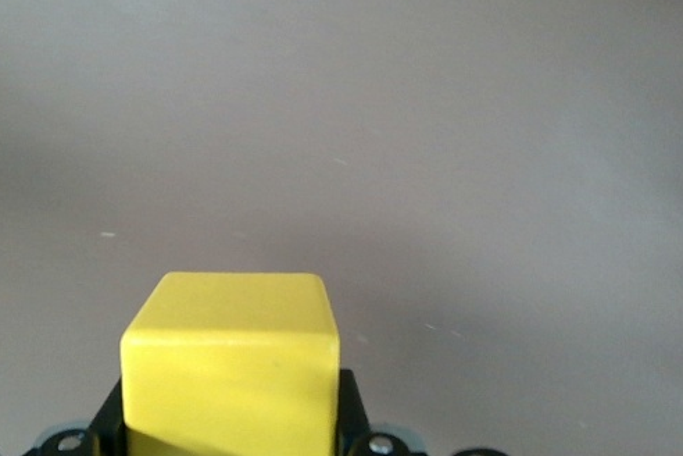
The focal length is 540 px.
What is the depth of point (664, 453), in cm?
43.6
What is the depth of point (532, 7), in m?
0.39
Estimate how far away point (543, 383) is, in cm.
43.1
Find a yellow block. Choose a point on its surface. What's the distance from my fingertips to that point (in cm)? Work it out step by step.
Where the fingertips would meet: pixel (243, 398), depth ≈ 16.4 cm
Yellow block: pixel (229, 356), depth ≈ 12.6 cm
Forward = object depth − fingertip depth = 12.6 − 16.4 = -3.8 cm
Right of the fingertips ≈ -0.1 cm
Down from the fingertips ≈ -2.4 cm
Distance = √(forward² + right² + down²) = √((-3.8)² + (-0.1)² + (-2.4)²) = 4.5 cm
